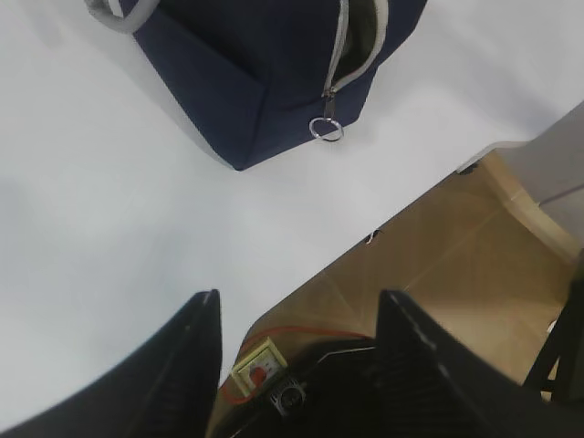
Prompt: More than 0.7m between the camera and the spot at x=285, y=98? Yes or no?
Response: No

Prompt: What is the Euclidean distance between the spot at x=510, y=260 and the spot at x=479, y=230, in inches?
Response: 4.2in

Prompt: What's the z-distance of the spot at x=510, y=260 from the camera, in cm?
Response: 115.9cm

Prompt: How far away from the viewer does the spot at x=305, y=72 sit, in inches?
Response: 11.4in

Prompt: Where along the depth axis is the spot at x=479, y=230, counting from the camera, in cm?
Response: 116.6cm

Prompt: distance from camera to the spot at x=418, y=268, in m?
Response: 1.100m

